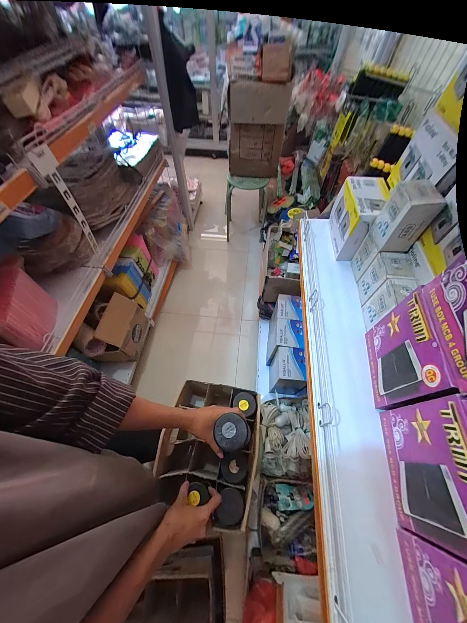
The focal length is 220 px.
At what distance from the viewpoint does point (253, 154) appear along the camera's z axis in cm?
142.6

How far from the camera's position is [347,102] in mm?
883

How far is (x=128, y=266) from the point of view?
3.799 feet

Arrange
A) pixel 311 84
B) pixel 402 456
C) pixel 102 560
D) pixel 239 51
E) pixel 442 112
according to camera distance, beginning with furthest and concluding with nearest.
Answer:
pixel 311 84 → pixel 239 51 → pixel 442 112 → pixel 402 456 → pixel 102 560

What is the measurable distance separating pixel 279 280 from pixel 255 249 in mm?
1040

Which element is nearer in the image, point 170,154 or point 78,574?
point 78,574

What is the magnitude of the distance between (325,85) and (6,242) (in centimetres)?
213.3

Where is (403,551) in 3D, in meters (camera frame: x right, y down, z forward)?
(0.238, 0.334, 0.303)

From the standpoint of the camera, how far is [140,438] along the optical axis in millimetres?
604

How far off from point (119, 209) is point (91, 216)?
0.161 m

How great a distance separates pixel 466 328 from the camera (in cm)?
24.1

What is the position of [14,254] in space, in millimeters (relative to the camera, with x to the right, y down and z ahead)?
(-682, -178, 676)

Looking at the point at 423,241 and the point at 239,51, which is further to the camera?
the point at 239,51

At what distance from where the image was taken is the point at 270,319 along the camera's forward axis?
1240mm

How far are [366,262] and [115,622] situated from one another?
0.708 metres

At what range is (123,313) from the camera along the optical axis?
1.020 meters

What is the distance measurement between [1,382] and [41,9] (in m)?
1.603

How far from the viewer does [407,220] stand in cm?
40.1

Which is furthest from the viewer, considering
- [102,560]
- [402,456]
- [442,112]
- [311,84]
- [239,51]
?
[311,84]

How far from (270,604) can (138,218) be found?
1.593 meters

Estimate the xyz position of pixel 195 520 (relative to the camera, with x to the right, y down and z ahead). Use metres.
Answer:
(-0.067, 0.369, 0.384)

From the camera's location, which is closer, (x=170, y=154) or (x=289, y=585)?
(x=289, y=585)

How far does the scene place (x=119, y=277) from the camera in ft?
3.652
